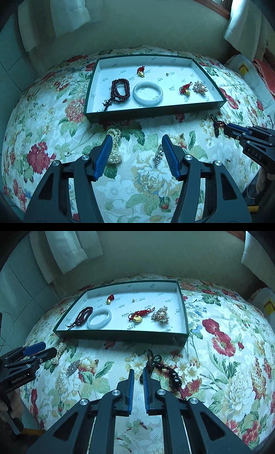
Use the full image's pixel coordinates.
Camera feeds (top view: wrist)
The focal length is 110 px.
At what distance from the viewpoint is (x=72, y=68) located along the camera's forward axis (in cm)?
35.0

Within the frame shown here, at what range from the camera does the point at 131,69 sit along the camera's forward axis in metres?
0.31

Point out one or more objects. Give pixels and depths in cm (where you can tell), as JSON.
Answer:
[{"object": "pearl brooch", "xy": [200, 87], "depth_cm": 24.9}, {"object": "pearl bracelet", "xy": [115, 146]}, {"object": "small gold stud", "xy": [167, 74], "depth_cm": 29.0}, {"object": "dark red bead bracelet", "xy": [120, 90]}, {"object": "green-walled tray", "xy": [151, 112], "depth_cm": 19.2}, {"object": "rhinestone clip", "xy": [159, 155], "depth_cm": 15.8}]

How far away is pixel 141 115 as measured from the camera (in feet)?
0.65

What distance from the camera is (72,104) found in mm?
223

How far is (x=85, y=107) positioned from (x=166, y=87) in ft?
0.65

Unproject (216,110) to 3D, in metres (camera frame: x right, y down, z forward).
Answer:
(0.214, -0.001, 0.227)

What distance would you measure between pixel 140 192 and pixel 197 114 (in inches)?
7.78

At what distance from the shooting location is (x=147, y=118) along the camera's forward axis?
20.7 centimetres

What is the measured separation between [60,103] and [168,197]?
0.31 metres

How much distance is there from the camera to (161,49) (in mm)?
431

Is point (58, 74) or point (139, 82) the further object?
point (58, 74)

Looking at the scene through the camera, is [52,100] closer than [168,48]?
Yes

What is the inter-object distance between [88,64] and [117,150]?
0.35 meters

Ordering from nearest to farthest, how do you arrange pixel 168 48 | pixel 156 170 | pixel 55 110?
pixel 156 170, pixel 55 110, pixel 168 48

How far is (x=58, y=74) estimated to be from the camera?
1.063 ft

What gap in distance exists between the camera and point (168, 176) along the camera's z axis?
143 millimetres

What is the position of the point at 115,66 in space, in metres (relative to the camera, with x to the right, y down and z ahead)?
(-0.069, -0.141, 0.312)
